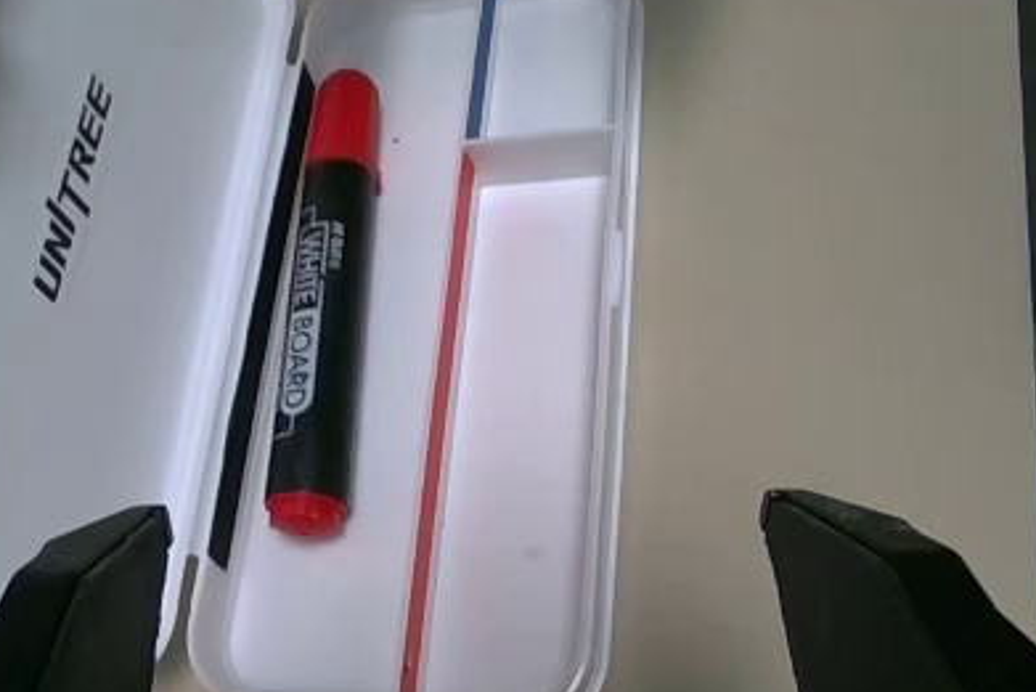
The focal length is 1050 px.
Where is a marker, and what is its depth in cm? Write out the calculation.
Position in the image: (311, 481)
Edge pixels: (289, 300), (363, 306)
Apparent size = √((363 − 289)² + (306 − 300)²) = 74 px
Physical size ≈ 1.7 cm
Distance from the camera = focal length × physical size / apparent size = 1050 × 1.7 / 74 = 24.1 cm
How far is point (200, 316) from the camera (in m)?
0.244
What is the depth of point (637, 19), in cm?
26.0
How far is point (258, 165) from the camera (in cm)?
26.1
